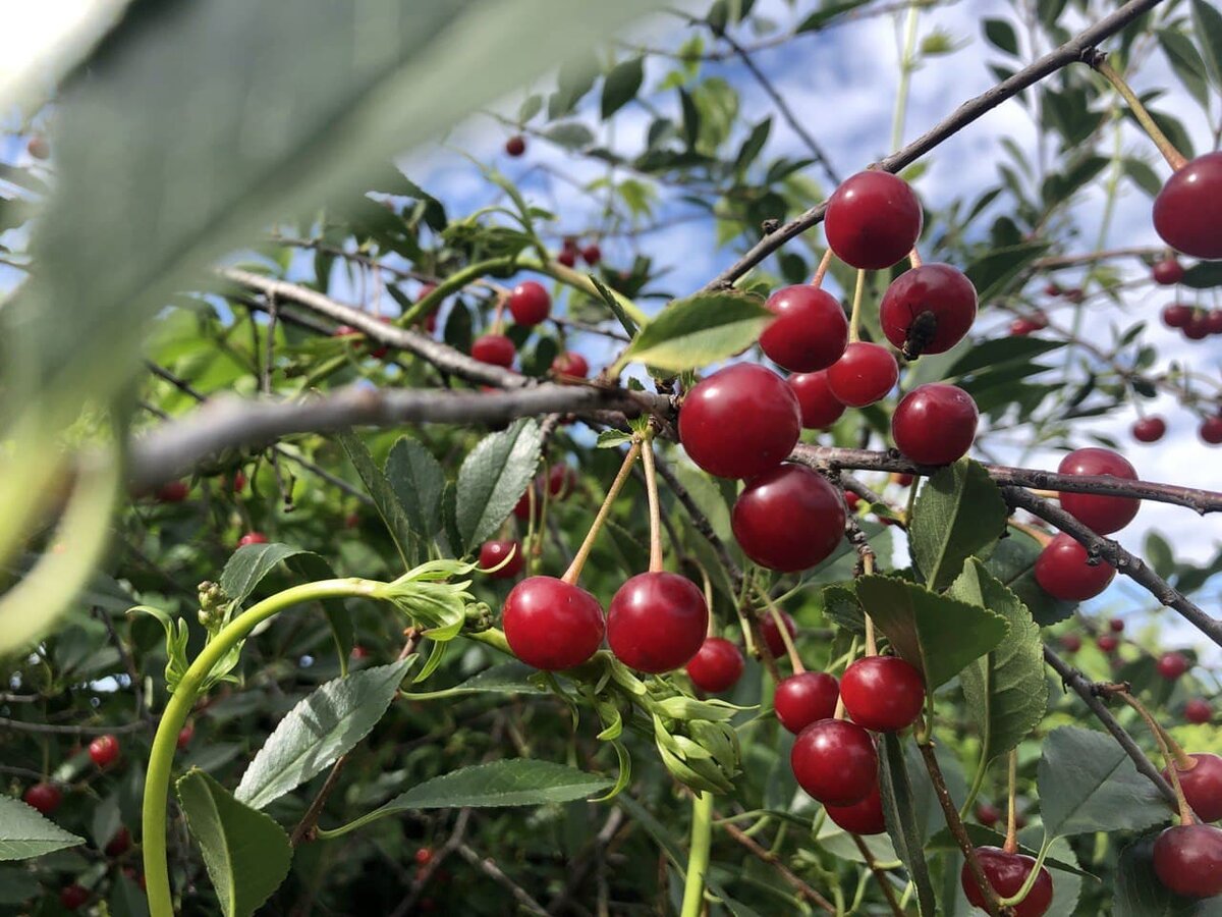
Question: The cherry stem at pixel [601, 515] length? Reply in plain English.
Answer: I'd guess 2.3 cm.

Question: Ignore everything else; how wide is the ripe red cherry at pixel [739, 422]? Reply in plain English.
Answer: It measures about 1.7 cm.

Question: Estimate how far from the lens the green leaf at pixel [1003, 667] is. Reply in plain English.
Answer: 17.8 cm.

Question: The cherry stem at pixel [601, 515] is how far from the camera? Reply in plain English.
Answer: 16.4 cm, roughly.

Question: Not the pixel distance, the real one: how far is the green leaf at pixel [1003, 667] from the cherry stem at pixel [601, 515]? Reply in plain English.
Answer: 6.8 cm

